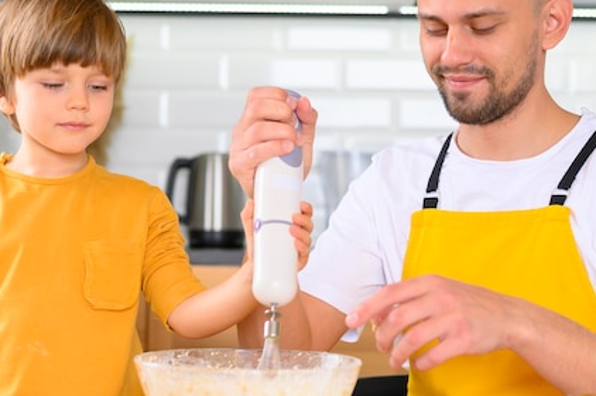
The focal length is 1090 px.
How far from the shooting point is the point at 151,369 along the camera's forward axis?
39.8 inches

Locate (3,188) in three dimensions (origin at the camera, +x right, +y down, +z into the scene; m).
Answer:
(-0.43, -0.01, 1.61)

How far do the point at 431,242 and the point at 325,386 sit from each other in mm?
577

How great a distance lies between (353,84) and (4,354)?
1947mm

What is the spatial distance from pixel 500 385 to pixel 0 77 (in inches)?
33.2

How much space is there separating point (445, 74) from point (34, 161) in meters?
0.62

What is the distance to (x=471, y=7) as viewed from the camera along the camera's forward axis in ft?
5.08

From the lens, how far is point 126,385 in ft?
5.16

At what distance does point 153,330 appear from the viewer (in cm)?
236

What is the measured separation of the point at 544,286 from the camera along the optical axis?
1451 millimetres

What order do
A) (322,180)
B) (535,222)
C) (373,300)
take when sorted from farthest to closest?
(322,180) > (535,222) > (373,300)

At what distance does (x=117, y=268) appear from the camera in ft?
5.23

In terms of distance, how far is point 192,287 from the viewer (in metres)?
1.57

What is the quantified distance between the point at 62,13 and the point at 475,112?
60cm

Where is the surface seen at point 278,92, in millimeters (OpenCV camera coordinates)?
(-20, -113, 1174)

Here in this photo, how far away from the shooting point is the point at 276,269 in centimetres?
104

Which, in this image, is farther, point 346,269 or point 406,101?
point 406,101

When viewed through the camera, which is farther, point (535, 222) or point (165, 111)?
point (165, 111)

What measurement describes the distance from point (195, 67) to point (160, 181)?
0.36m

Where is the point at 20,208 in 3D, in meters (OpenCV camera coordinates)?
(-0.41, 0.02, 1.60)

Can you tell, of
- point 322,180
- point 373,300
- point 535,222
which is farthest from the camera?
point 322,180

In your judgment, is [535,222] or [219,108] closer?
[535,222]

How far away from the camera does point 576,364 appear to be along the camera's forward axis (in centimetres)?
119
